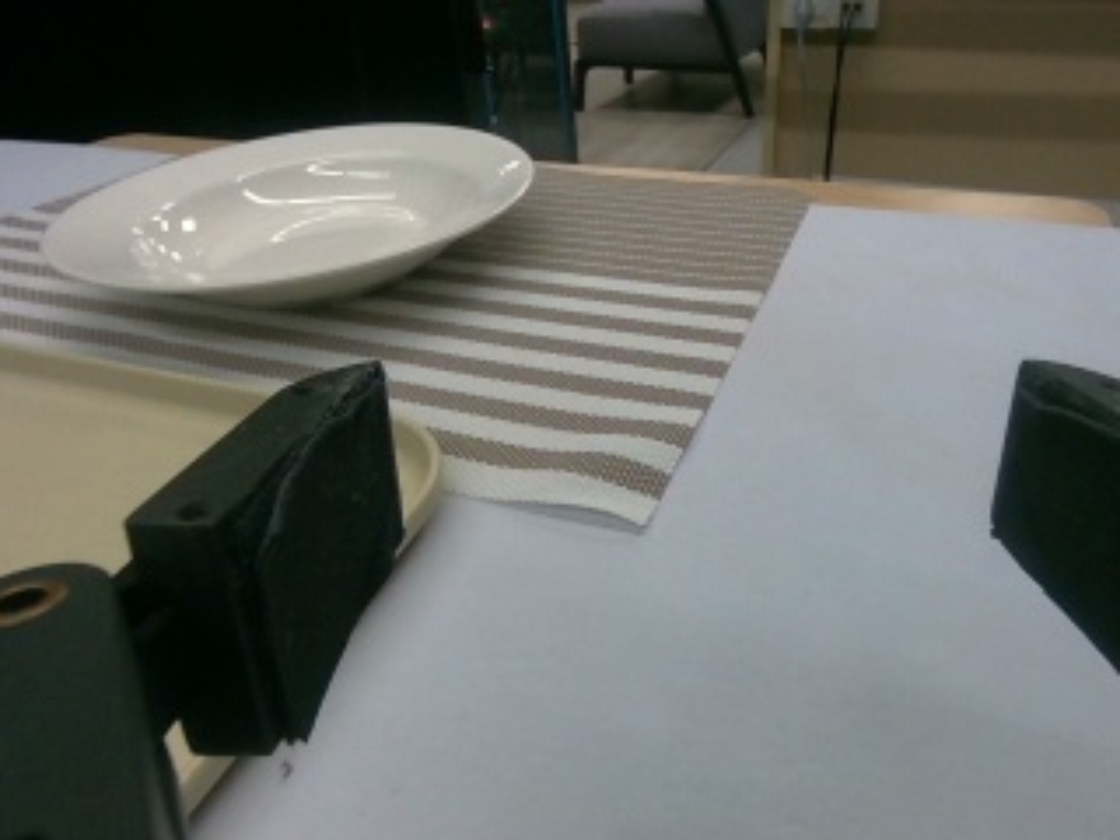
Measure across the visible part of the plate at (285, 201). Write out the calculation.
True size ≈ 19.9 cm
Edges: (50, 263), (532, 175)
Size in pixels = √((532 - 50)² + (263 - 175)²) = 490 px
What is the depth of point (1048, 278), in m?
0.33
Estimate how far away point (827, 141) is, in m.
1.44
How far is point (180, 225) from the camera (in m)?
0.37
